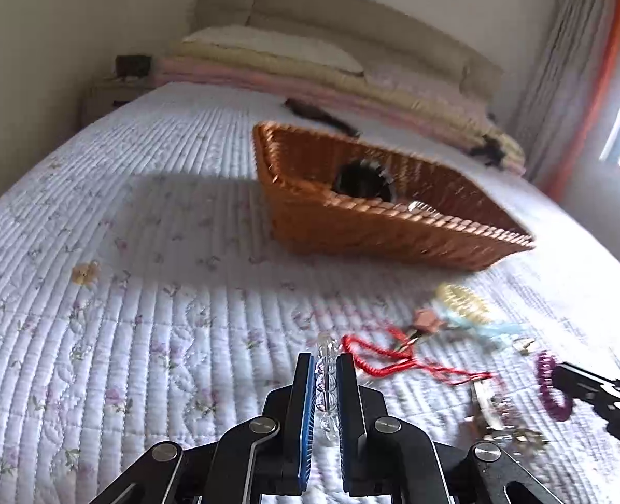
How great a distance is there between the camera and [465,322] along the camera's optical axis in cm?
22.8

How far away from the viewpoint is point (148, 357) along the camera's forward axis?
145mm

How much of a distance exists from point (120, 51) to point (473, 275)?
2.07m

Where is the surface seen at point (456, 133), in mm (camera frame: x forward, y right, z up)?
(1265, 646, 546)

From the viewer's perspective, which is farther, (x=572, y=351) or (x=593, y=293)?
(x=593, y=293)

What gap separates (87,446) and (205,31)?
1.31 m

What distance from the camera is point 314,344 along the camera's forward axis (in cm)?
18.4

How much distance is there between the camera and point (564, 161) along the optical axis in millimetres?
1586

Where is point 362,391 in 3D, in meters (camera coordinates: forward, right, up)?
(0.096, 0.017, -0.045)

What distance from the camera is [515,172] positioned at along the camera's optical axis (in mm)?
1385

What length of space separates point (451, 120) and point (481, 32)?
43.84 inches

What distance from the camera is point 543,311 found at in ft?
0.96

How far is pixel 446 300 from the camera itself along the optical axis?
0.23 m

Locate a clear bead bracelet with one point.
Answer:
(327, 391)

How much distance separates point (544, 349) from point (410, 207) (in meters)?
0.23

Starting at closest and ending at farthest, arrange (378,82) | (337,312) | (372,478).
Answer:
(372,478) → (337,312) → (378,82)

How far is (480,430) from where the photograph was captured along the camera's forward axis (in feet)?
0.50

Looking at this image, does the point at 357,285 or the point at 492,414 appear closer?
the point at 492,414
